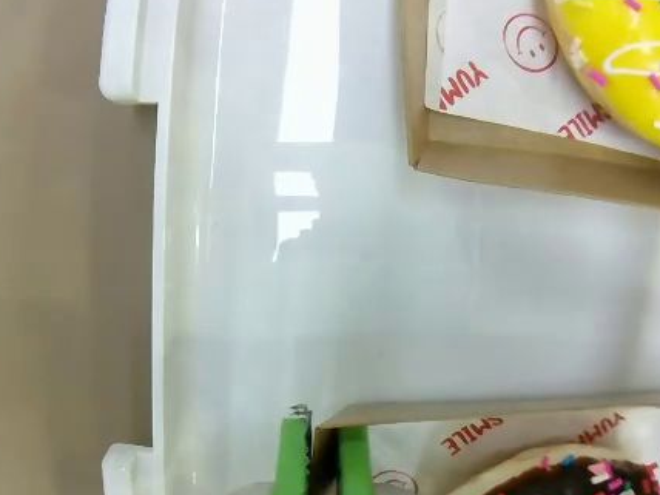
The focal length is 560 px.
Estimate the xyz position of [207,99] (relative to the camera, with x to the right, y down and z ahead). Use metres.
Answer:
(-0.034, -0.042, 0.151)

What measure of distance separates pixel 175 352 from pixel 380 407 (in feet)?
0.211

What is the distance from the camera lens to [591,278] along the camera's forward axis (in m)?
0.161

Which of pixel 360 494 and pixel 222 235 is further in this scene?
pixel 222 235

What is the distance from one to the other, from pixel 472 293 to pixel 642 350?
0.214ft

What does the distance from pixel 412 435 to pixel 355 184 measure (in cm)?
7.7

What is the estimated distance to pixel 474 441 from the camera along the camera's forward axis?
16.1 centimetres

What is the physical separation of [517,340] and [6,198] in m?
0.171

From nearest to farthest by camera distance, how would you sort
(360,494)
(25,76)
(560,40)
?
(360,494), (560,40), (25,76)

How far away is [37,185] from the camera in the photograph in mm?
164

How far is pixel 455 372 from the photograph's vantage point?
0.544 feet

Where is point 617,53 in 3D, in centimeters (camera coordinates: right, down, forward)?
(7.3, -5.0, 12.3)

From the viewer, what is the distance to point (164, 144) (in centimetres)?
13.8

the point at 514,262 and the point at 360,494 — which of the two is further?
the point at 514,262

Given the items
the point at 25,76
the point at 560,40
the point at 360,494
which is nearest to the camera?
the point at 360,494

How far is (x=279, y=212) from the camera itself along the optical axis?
15.8 cm

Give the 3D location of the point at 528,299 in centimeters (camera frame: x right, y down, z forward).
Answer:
(6.0, 1.5, 16.3)

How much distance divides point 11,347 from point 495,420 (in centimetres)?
16.6

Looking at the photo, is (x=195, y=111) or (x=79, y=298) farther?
(x=79, y=298)

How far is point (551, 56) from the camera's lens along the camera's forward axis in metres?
0.149

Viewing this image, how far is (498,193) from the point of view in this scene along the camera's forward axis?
6.23 inches

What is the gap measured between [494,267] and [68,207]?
0.133 m

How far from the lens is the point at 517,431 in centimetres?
16.3
